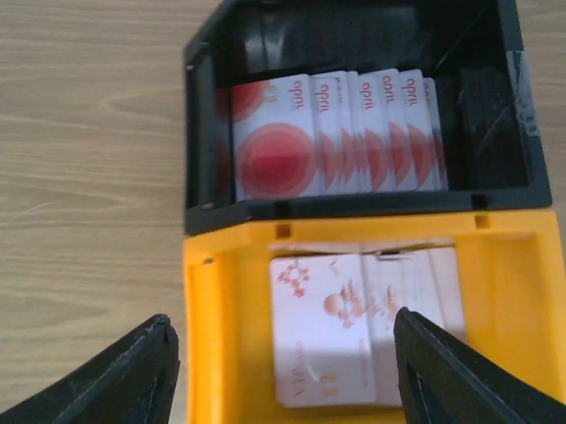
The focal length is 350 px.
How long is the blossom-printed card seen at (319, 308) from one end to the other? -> 85 mm
